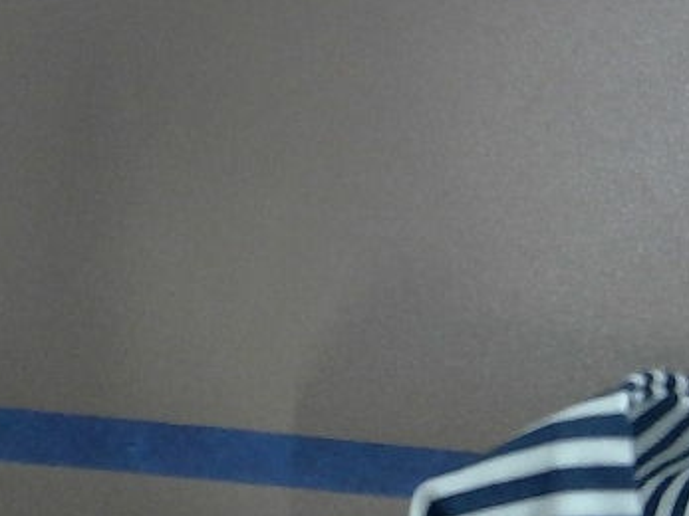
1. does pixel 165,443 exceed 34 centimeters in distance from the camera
nope
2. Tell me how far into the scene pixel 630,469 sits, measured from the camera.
12.6 centimeters
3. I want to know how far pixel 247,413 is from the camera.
17.7 centimeters
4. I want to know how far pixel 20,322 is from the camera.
18.2 centimeters
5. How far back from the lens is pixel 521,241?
19.2 centimeters
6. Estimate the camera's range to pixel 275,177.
19.6 centimeters
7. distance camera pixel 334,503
17.1 centimeters
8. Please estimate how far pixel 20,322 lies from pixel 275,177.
5.8 centimeters
